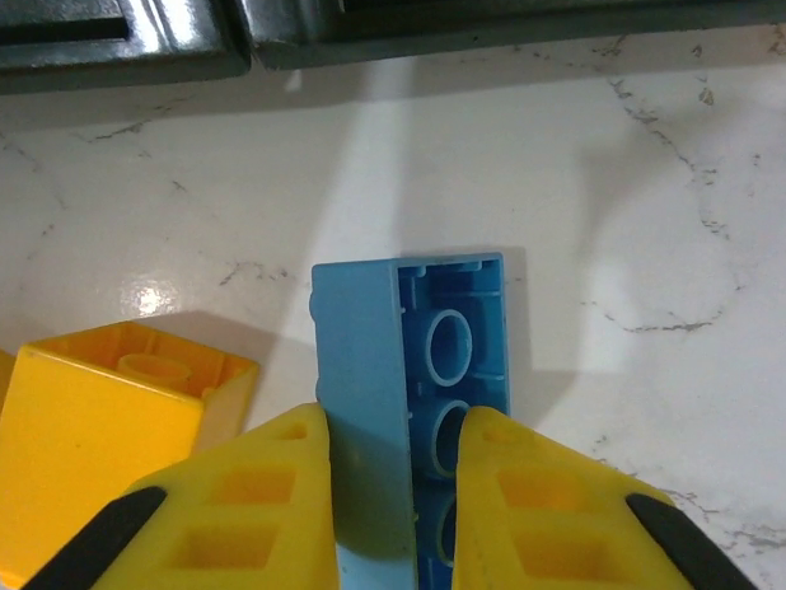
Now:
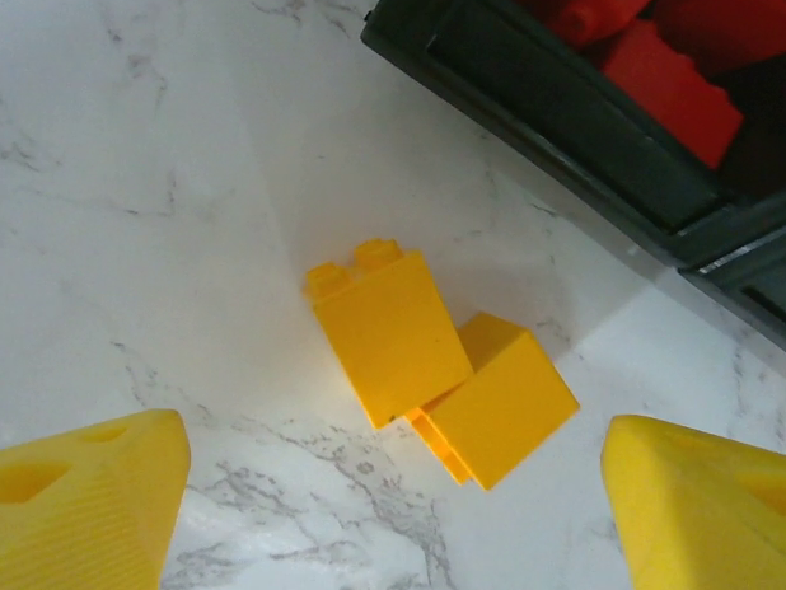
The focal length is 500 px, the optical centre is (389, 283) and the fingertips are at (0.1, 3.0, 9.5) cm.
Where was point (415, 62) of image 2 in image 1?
out of view
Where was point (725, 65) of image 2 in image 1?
out of view
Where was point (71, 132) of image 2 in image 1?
out of view
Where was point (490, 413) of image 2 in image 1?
[42, 508]
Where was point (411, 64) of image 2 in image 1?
out of view
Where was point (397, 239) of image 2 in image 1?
out of view
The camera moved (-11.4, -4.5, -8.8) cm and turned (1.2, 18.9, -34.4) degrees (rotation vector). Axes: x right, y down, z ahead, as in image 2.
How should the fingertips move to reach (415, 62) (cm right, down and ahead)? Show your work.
Same point in image 1: out of view, so can't triangulate
Depth ≈ 12.6 cm
Right of the camera = (x − centre x) × depth / focal length = (415 − 389) × 12.6 / 500 = 0.7 cm
Down from the camera = (y − centre y) × depth / focal length = (62 − 283) × 12.6 / 500 = -5.6 cm
Offset = (right, down, depth) − fingertips = (0.7, -5.6, 12.6) − (0.1, 3.0, 9.5) = (0.6, -8.6, 3.1) cm
If I closed now, would that point be between the fingertips? no
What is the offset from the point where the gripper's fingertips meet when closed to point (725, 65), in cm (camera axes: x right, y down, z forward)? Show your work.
Same point in image 1: out of view, so can't triangulate
Depth ≈ 16.2 cm
Right of the camera ≈ 11.0 cm
Down from the camera ≈ -7.2 cm
Offset = (right, down, depth) − fingertips = (11.0, -7.2, 16.2) − (0.1, 3.0, 9.5) = (10.9, -10.2, 6.7) cm
If I closed now, would that point be between the fingertips? no
